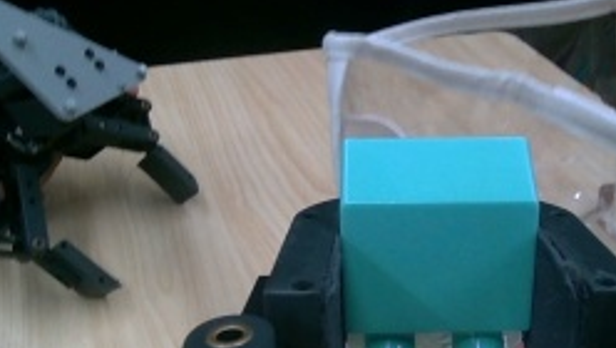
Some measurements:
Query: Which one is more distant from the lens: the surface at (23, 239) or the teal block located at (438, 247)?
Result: The surface at (23, 239), it's more distant.
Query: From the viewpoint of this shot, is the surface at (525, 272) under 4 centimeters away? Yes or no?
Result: no
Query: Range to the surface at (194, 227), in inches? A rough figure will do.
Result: About 15 inches.
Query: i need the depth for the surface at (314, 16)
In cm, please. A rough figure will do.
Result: It's 154 centimeters away.
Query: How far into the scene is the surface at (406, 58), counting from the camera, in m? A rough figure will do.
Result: 0.22 meters, roughly.
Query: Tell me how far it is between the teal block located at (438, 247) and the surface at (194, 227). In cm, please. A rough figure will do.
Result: That's roughly 31 centimeters.
